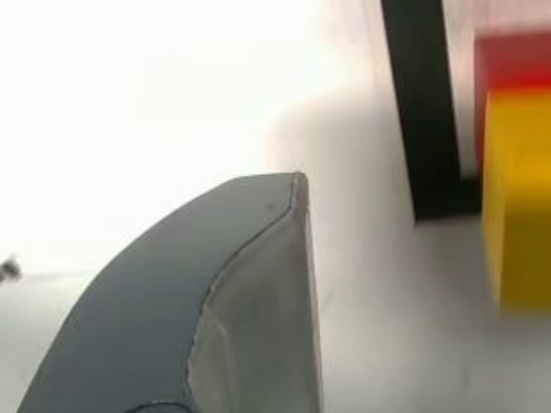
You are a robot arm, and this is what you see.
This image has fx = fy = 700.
- the spot at pixel column 455, row 41 depth from viewpoint: 21.3 centimetres.
- the spot at pixel column 38, row 283 camera range: 28.7 centimetres.
- the spot at pixel column 550, row 68 distance from viewpoint: 17.8 centimetres.
